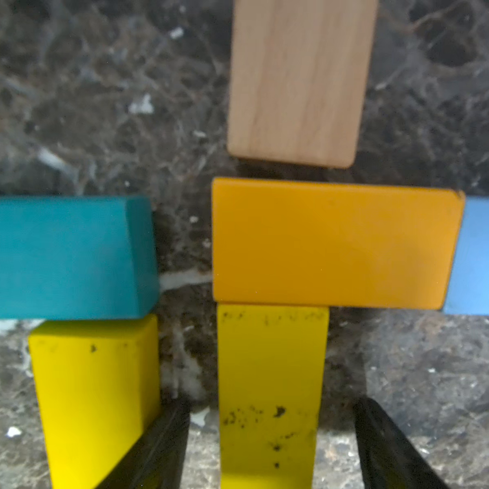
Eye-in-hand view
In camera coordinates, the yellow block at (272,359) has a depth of 76 mm.
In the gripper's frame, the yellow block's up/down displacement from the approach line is 29 mm up.
